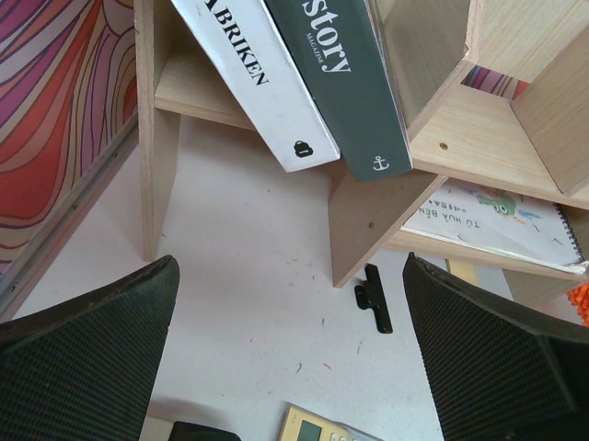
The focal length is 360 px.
**Question:** Looking at this photo, what's the depth of point column 171, row 90?
[a] 1567 millimetres
[b] 469 millimetres
[c] 857 millimetres
[d] 257 millimetres
**Answer:** d

**Question:** Which is farther out, point column 53, row 415 or point column 112, row 231?
[a] point column 112, row 231
[b] point column 53, row 415
**Answer:** a

**Question:** What distance separates point column 378, row 299 from the camera?
[a] 252 millimetres
[b] 127 millimetres
[c] 501 millimetres
[d] 64 millimetres
**Answer:** c

**Question:** I'm trying to figure out if point column 456, row 156 or point column 247, row 202 is closer to the camera. Which?
[a] point column 456, row 156
[b] point column 247, row 202
**Answer:** a

**Question:** What depth does the camera see point column 334, row 299 at?
[a] 743 millimetres
[b] 488 millimetres
**Answer:** b

**Question:** I want to know how far point column 171, row 90 is from point column 378, row 299.
[a] 377 millimetres
[b] 248 millimetres
[c] 162 millimetres
**Answer:** a

